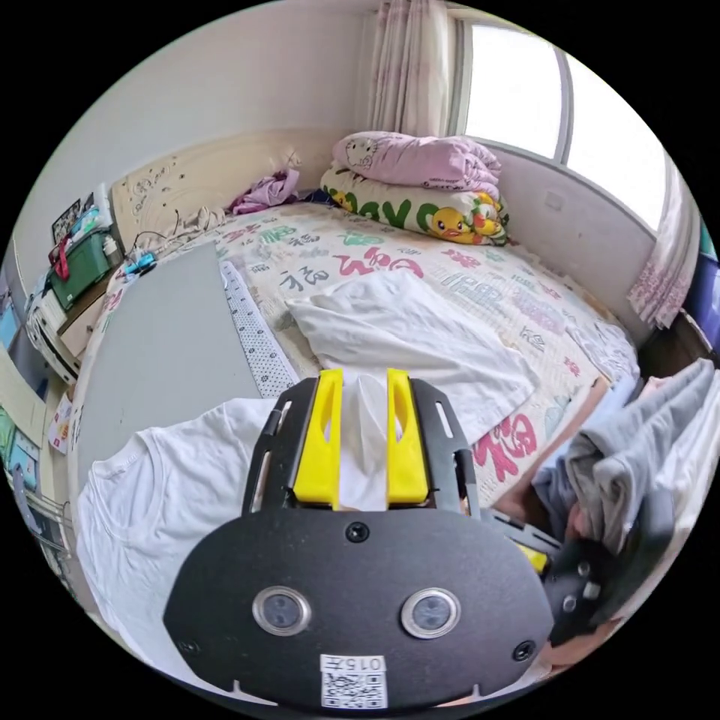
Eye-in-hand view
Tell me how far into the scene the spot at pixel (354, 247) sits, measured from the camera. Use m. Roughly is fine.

Approx. 0.64 metres.

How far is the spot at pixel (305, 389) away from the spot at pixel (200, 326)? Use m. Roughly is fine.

Approx. 0.43 metres.

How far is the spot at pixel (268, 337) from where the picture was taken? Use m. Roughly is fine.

Approx. 0.35 metres.

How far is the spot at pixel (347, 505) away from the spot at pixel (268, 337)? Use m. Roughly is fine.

Approx. 0.30 metres.

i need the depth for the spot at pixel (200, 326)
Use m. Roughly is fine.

Approx. 0.37 metres.

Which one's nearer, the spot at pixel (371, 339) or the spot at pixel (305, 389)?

The spot at pixel (305, 389).

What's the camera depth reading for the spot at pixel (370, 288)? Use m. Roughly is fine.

Approx. 0.38 metres.

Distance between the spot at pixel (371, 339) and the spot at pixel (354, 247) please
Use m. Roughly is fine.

Approx. 0.49 metres.

